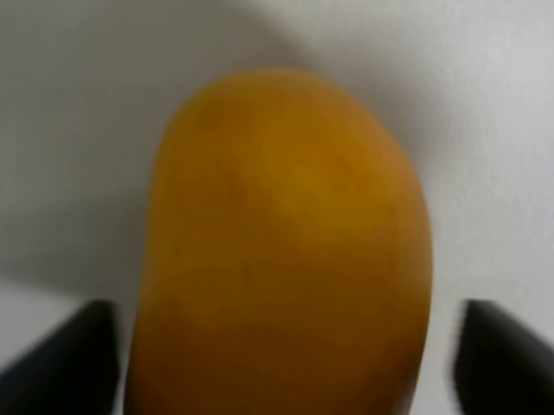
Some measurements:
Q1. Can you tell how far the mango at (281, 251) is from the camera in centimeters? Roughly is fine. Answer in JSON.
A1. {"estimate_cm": 8}

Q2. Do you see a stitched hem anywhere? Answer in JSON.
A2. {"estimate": false}

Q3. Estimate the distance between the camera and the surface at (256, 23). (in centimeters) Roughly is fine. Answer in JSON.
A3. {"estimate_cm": 12}

